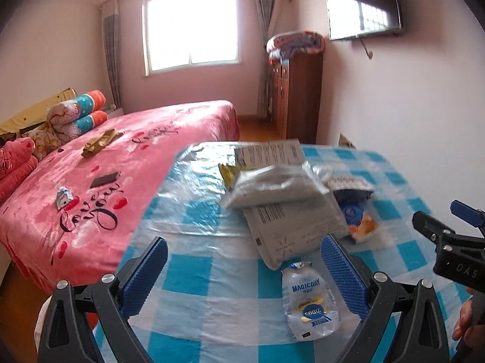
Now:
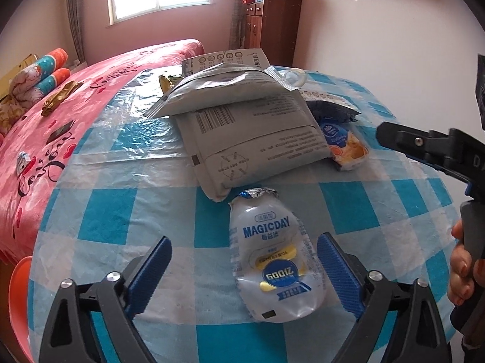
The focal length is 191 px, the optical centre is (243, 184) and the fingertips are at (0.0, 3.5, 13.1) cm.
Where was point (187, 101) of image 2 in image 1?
[251, 199]
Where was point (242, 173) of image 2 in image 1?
[290, 252]
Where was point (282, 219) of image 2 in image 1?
[315, 280]
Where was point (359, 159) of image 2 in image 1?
[370, 233]
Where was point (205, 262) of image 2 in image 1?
[265, 307]
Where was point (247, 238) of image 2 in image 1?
[294, 292]
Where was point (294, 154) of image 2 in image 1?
[323, 237]
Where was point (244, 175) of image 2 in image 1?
[291, 253]
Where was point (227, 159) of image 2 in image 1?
[280, 243]
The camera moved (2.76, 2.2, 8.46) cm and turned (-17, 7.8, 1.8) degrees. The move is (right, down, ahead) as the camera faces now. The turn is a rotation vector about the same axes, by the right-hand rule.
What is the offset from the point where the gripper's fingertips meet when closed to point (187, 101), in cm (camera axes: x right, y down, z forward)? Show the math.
In image 1: (251, 199)
Lens distortion: too large to triangulate
Depth by eye ≈ 15.8 cm
Right of the camera ≈ -5.2 cm
Down from the camera ≈ -7.6 cm
Offset = (right, down, depth) - fingertips = (-5.2, -7.6, 15.8) - (0.0, 3.5, 13.1) = (-5.2, -11.1, 2.7) cm
If I closed now, would that point be between the fingertips? no
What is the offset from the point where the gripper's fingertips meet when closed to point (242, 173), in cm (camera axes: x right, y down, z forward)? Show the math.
In image 1: (290, 252)
Lens distortion: too large to triangulate
Depth by eye ≈ 14.6 cm
Right of the camera = (x - centre x) · depth / focal length = (242 - 243) · 14.6 / 191 = -0.1 cm
Down from the camera = (y - centre y) · depth / focal length = (173 - 184) · 14.6 / 191 = -0.8 cm
Offset = (right, down, depth) - fingertips = (-0.1, -0.8, 14.6) - (0.0, 3.5, 13.1) = (-0.1, -4.3, 1.5) cm
If I closed now, would that point be between the fingertips? no
